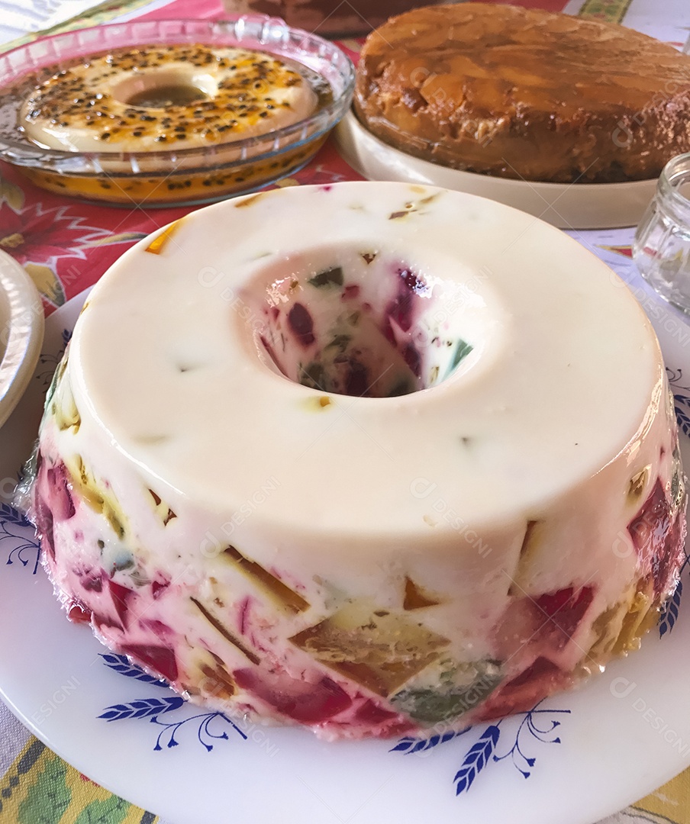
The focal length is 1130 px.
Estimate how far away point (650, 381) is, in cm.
38.6
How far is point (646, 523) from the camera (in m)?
0.387
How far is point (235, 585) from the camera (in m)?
0.354
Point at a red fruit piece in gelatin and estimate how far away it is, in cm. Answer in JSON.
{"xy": [295, 696], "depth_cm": 36.7}
